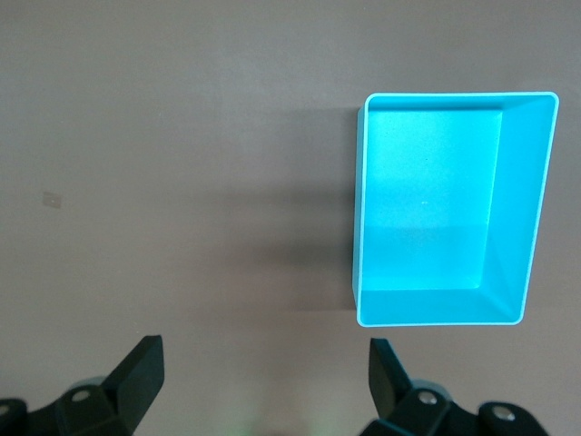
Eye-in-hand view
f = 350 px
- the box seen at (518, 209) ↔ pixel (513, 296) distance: 13 centimetres
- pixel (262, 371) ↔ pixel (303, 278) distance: 20 centimetres
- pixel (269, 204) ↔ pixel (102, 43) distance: 34 centimetres
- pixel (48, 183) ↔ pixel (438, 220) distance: 63 centimetres
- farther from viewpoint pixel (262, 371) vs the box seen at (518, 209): pixel (262, 371)
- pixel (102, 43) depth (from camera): 50 centimetres
